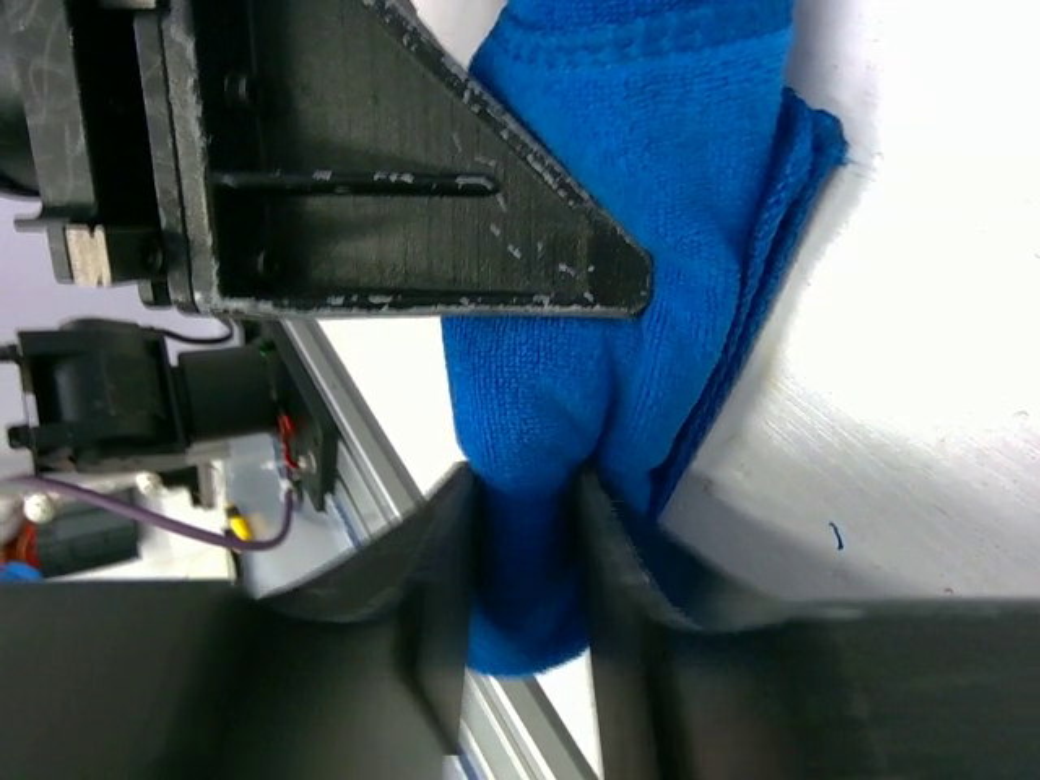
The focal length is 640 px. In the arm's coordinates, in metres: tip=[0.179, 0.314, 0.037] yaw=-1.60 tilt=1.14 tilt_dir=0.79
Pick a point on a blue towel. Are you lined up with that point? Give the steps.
Blue towel: at (658, 98)
Going straight down, the gripper lands at: (621, 457)
Offset right in the picture ≈ 0.039 m
Offset up in the picture ≈ 0.075 m
Picture right, in the arm's axes = (cos(yaw), sin(yaw)) = (cos(-1.60), sin(-1.60)) = (-0.029, -1.000)
Picture up, in the arm's axes = (-sin(yaw), cos(yaw)) = (1.000, -0.029)
Move = offset right · picture right + offset up · picture up = 0.039 · (-0.029, -1.000) + 0.075 · (1.000, -0.029) = (0.074, -0.041) m
Target = tip + move = (0.179, 0.314) + (0.074, -0.041) = (0.253, 0.273) m
Length of the move = √(0.074² + (-0.041)²) = 0.085 m
Lined up (within 0.02 m)? 0.085 ≥ 0.02, so no
